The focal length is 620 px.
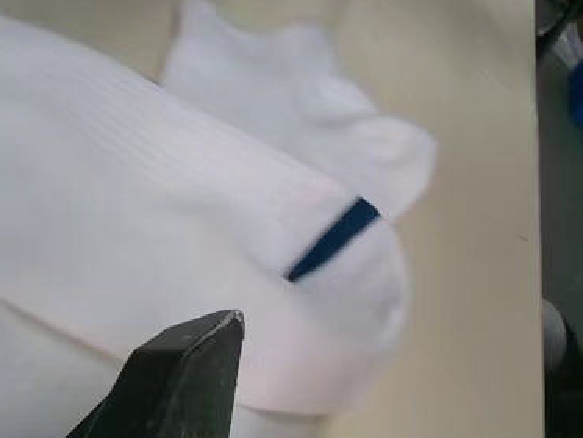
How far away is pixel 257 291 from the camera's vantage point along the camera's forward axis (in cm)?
17.5

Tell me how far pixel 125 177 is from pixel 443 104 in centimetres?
16.0

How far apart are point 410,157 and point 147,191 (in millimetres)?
106

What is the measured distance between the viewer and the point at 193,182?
0.188 m

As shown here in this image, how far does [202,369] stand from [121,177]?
0.109 m

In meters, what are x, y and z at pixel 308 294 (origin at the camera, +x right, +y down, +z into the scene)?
(0.005, 0.022, 0.182)

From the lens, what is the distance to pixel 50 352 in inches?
5.57

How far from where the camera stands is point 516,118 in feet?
0.998

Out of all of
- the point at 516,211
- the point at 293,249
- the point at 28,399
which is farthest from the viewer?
the point at 516,211

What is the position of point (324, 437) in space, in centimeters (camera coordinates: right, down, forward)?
(0.9, 5.7, 15.9)

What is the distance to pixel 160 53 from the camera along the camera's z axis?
218 mm

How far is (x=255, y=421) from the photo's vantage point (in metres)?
0.152

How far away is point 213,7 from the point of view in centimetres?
24.7

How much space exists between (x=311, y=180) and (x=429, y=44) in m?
0.139

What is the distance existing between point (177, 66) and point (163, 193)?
0.183ft

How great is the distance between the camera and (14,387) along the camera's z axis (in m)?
0.134

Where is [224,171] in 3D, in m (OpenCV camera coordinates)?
(-0.020, -0.014, 0.194)

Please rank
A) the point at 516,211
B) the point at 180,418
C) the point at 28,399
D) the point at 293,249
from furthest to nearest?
the point at 516,211
the point at 293,249
the point at 28,399
the point at 180,418

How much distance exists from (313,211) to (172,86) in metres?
0.061

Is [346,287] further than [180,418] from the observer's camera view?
Yes

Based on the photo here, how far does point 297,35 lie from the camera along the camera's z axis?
258 millimetres

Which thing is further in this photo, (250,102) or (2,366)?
(250,102)
